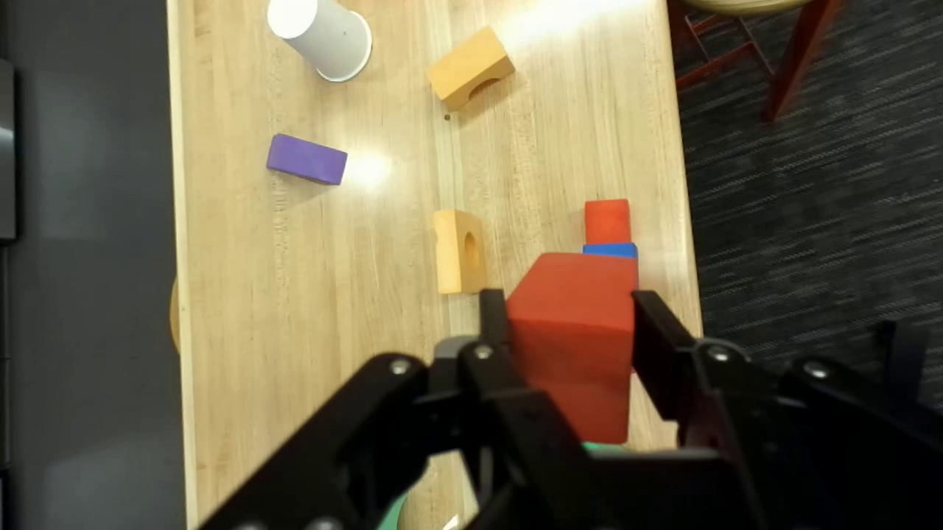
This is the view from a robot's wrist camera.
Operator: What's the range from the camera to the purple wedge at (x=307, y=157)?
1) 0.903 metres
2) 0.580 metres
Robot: 2
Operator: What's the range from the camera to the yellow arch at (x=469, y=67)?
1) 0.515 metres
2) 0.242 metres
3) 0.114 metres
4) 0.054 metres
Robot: 1
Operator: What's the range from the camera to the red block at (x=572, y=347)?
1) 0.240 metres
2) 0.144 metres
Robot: 2
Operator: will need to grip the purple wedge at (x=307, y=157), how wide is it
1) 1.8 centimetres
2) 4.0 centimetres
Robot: 2
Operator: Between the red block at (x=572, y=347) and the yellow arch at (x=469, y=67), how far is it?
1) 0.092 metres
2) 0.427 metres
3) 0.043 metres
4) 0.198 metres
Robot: 2
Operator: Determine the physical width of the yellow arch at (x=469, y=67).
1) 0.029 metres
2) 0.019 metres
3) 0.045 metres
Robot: 3
